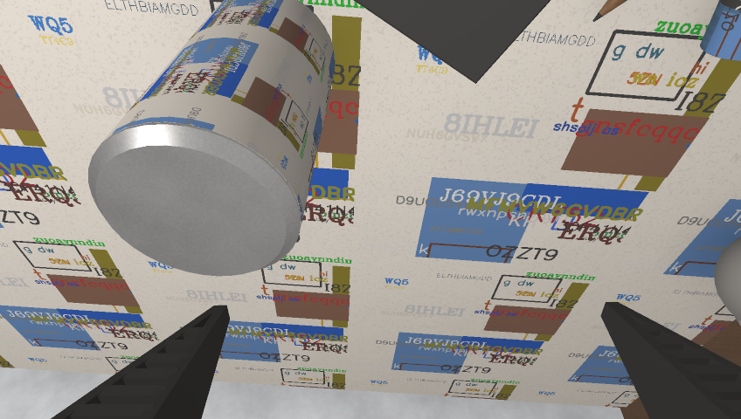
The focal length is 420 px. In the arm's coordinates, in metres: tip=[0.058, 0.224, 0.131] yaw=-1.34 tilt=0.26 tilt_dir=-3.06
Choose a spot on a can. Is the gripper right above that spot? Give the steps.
Can: pixel (222, 142)
Going straight down, the gripper lands at: (404, 45)
Gap right in the picture ≈ -0.052 m
Gap up in the picture ≈ 0.023 m, after correcting for the viewing angle (in raw pixels, the point is below the landing spot)
Picture right, in the arm's axes = (cos(yaw), sin(yaw)) = (cos(-1.34), sin(-1.34)) = (0.229, -0.973)
Picture up, in the arm's axes = (-sin(yaw), cos(yaw)) = (0.973, 0.229)
Move = gap right × picture right + gap up × picture up = -0.052 × (0.229, -0.973) + 0.023 × (0.973, 0.229) = (0.010, 0.056) m
New position = tip + move = (0.058, 0.224) + (0.010, 0.056) = (0.068, 0.280) m
Distance to move = √(0.010² + 0.056²) = 0.057 m
Lined up (within 0.02 m)? 0.057 ≥ 0.02, so no
